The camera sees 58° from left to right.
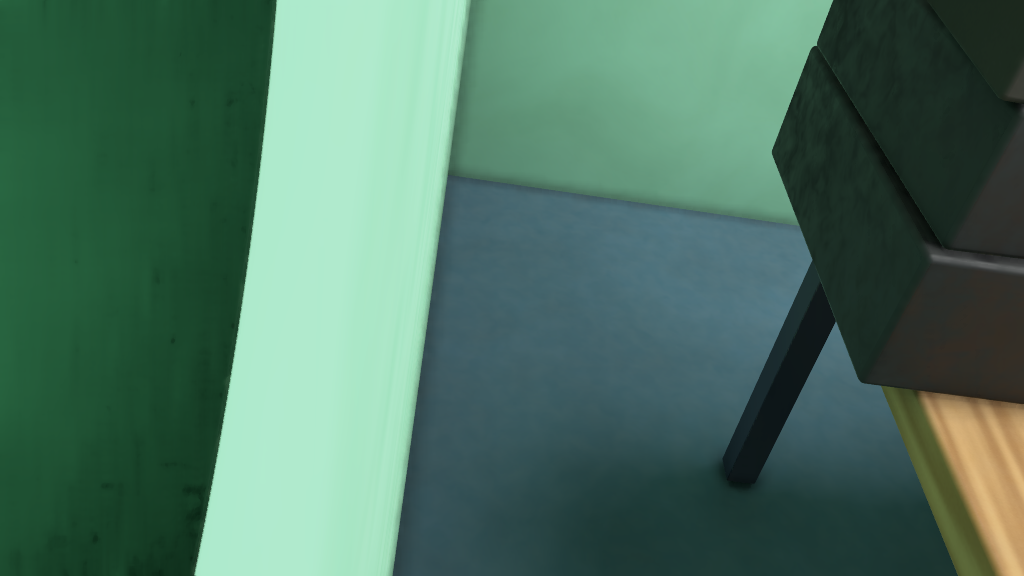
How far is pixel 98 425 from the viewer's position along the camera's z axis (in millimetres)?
220

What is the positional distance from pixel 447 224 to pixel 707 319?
2.307 ft

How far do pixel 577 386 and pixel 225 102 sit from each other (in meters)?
1.767

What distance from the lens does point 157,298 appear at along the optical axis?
25.4 centimetres

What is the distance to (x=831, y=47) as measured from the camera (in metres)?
1.241

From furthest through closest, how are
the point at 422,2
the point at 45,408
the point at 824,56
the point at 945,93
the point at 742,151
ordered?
the point at 742,151 > the point at 824,56 > the point at 945,93 > the point at 45,408 > the point at 422,2

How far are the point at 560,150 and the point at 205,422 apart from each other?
2.267m

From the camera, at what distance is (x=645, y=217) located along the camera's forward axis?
2.592 m

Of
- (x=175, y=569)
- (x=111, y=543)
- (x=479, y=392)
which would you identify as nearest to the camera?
(x=111, y=543)

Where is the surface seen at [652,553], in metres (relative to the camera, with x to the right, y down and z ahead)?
(0.259, 0.489, 1.718)

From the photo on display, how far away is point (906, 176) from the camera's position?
101.2 cm

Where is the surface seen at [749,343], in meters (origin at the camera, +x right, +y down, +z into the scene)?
(0.570, 0.133, 2.236)

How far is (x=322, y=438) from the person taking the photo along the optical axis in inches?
1.58

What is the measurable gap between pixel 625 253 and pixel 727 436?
63.5cm

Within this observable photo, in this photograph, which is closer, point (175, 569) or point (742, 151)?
point (175, 569)

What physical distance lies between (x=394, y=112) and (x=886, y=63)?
3.763 ft

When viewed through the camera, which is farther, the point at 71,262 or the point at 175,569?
the point at 175,569

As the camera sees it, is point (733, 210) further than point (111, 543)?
Yes

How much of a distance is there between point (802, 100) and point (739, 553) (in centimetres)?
87.9

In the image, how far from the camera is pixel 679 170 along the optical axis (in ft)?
8.458

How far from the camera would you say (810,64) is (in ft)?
4.258

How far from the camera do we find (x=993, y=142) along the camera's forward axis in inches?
34.02

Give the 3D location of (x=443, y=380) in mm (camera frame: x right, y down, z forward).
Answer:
(-145, 196, 1978)
